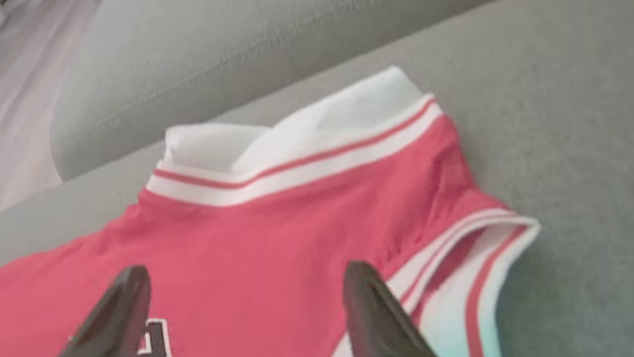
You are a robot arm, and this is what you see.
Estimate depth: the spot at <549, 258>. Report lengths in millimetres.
around 170 millimetres
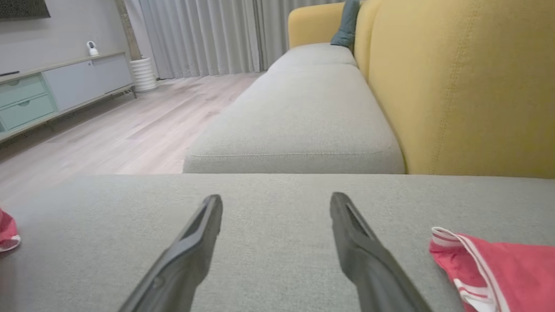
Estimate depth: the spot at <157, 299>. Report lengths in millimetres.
around 61 millimetres
